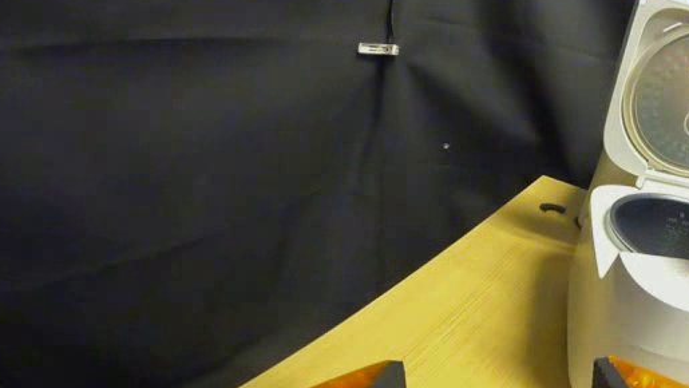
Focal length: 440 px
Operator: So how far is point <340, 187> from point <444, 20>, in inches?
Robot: 18.9
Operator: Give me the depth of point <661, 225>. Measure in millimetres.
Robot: 389
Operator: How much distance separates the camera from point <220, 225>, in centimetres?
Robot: 79.6
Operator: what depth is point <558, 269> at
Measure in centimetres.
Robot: 51.6
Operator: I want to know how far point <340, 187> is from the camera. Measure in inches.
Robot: 38.6
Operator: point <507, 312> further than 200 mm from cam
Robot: Yes.
